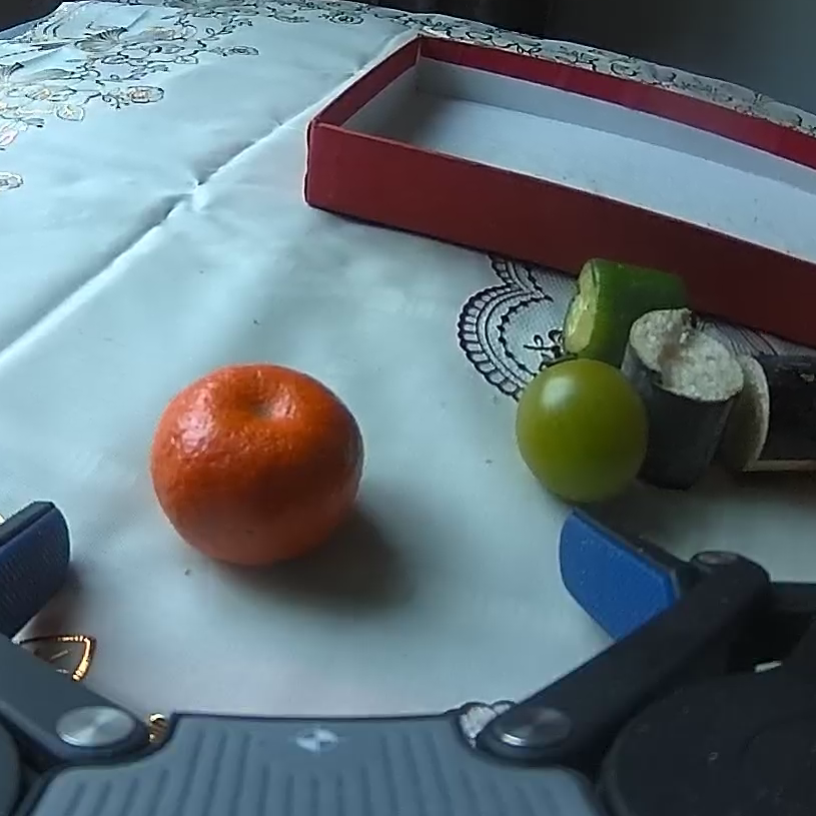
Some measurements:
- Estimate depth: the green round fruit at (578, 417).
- Around 16.4 cm.
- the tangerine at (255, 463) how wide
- Around 4.4 cm.
